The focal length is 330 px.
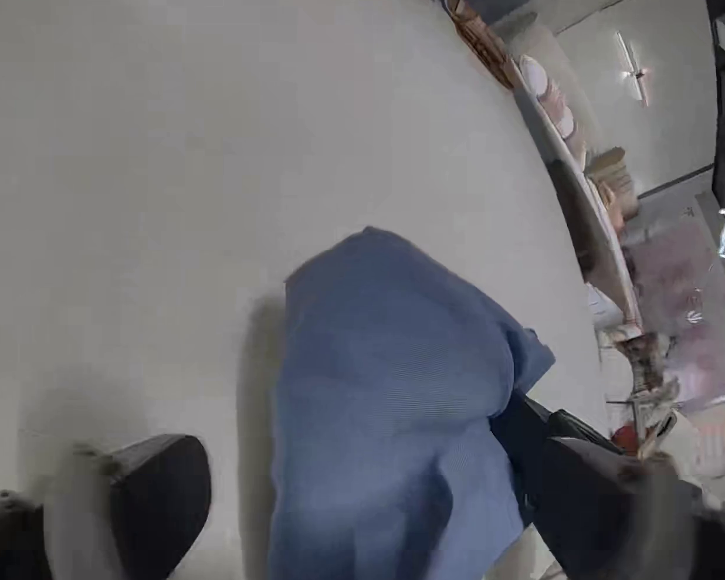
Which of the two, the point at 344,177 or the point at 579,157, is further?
the point at 579,157

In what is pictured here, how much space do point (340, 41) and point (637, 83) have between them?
4.12 meters

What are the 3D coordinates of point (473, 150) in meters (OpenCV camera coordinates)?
(0.141, -0.179, 0.387)

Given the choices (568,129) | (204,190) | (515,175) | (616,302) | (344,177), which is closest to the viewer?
(204,190)

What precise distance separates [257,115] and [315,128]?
4.2 cm

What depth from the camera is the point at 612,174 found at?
11.763ft

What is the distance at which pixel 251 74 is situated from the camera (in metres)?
0.17

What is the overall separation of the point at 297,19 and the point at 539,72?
282.5 cm

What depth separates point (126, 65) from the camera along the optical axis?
113 millimetres

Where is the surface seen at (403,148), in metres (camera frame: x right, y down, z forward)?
(0.034, -0.118, 0.260)

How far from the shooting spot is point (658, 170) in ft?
11.34

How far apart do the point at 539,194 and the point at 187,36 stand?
65.4 cm

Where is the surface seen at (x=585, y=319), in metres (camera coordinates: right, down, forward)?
(0.473, 0.064, 0.604)

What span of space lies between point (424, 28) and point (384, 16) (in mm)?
173

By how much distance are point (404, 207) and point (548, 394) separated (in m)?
0.28

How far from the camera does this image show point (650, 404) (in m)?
2.09

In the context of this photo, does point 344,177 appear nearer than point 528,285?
Yes

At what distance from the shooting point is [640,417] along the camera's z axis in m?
2.10

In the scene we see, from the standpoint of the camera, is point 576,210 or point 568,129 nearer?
point 576,210

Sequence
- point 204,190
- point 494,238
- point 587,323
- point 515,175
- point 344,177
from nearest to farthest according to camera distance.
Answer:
1. point 204,190
2. point 344,177
3. point 494,238
4. point 515,175
5. point 587,323

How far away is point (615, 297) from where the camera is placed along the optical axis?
194.3 cm

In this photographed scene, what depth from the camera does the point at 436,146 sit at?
12.11 inches

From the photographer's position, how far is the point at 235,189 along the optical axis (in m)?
0.14
